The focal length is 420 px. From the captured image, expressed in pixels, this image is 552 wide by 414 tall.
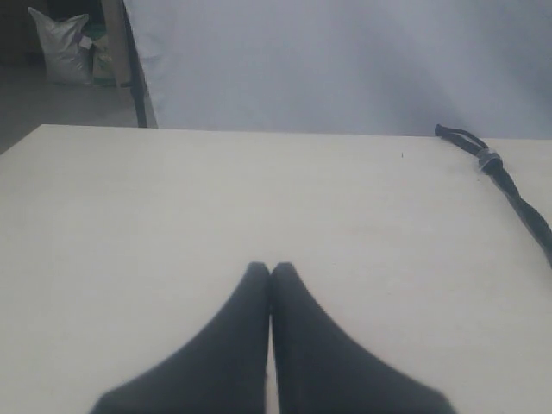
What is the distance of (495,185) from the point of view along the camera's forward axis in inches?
21.50

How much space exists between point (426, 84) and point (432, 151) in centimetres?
17.6

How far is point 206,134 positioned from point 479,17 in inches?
18.79

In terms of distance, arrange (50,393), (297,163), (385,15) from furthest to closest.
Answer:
(385,15)
(297,163)
(50,393)

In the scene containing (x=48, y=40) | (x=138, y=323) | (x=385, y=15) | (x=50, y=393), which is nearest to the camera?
(x=50, y=393)

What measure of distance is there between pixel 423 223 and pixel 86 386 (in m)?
0.351

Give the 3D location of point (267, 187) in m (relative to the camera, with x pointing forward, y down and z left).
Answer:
(0.524, 0.000, 0.008)

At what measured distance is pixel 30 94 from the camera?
2807mm

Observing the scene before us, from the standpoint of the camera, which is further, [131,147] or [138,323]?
[131,147]

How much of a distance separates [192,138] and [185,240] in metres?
0.254

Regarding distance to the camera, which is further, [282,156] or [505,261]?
[282,156]

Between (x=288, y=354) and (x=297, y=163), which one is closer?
(x=288, y=354)

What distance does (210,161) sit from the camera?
1.908 feet

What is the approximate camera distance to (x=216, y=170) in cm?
56.3

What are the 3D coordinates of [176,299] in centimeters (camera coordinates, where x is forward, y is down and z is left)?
(35.8, 9.4, 8.2)

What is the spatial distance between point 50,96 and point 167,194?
8.862 ft

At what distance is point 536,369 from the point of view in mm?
307

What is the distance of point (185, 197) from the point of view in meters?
0.503

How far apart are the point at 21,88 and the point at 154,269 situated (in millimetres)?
3073

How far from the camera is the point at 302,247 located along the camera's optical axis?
0.419m

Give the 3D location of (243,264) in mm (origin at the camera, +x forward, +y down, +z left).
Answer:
(398, 72, 29)

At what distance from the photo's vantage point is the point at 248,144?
633mm

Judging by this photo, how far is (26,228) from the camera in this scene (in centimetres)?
44.2
